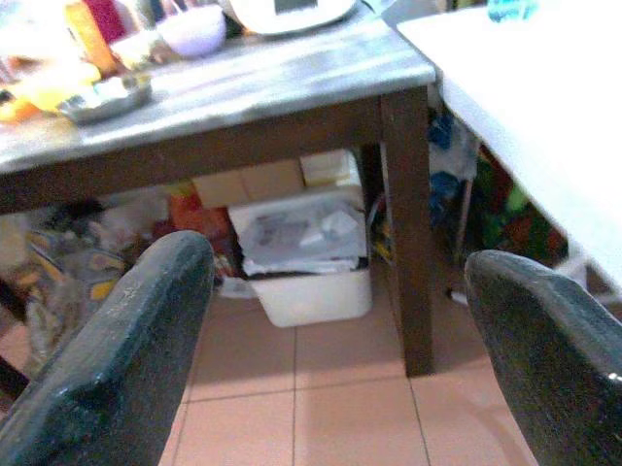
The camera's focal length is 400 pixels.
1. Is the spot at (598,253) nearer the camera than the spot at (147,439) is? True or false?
False.
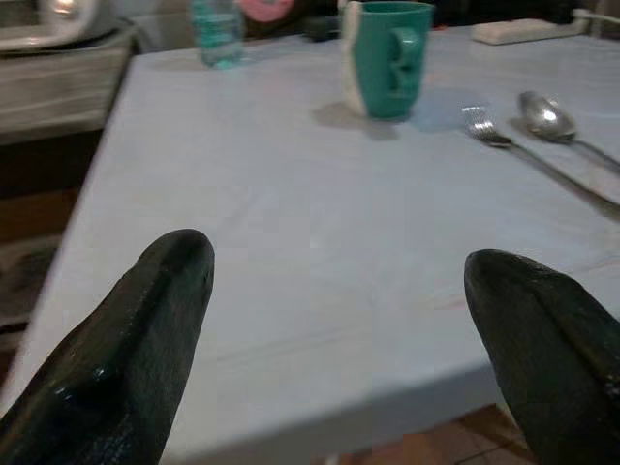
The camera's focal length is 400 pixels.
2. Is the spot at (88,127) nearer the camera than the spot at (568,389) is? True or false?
False.
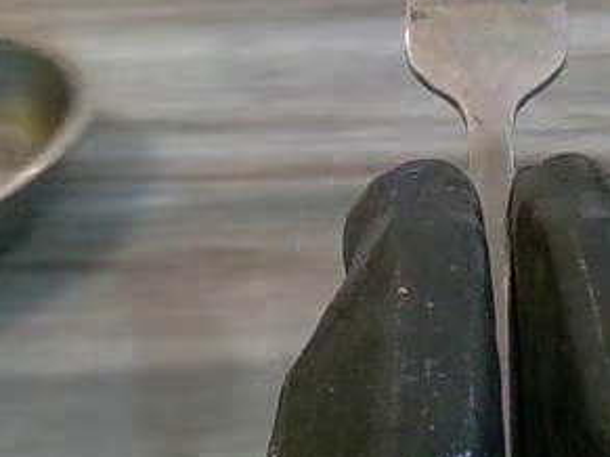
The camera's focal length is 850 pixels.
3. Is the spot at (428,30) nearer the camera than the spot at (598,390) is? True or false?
False.
